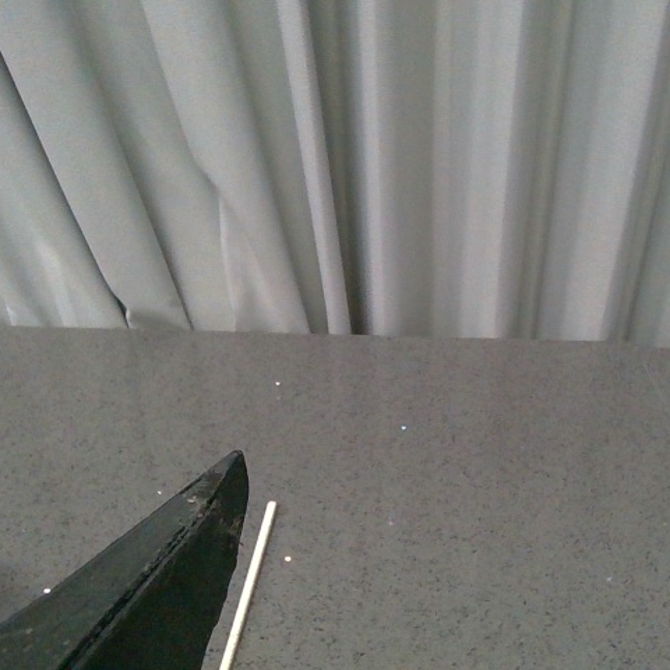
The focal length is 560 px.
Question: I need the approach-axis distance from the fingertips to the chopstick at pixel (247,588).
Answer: about 174 millimeters

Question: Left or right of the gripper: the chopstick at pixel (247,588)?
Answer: left

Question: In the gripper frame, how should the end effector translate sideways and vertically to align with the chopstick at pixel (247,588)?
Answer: left by 129 millimeters, then down by 277 millimeters

